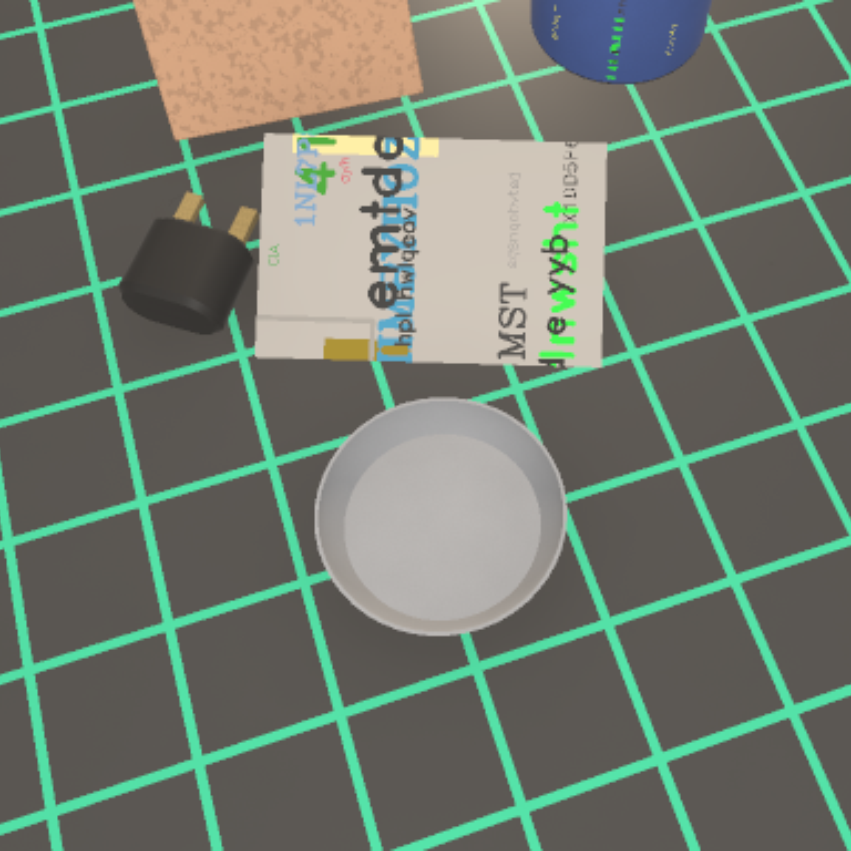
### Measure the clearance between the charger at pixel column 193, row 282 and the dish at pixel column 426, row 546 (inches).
2.6

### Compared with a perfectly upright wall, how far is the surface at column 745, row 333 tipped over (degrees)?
90

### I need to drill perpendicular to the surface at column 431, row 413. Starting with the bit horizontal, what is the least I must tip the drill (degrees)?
27

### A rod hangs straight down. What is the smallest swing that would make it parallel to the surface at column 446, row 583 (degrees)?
90

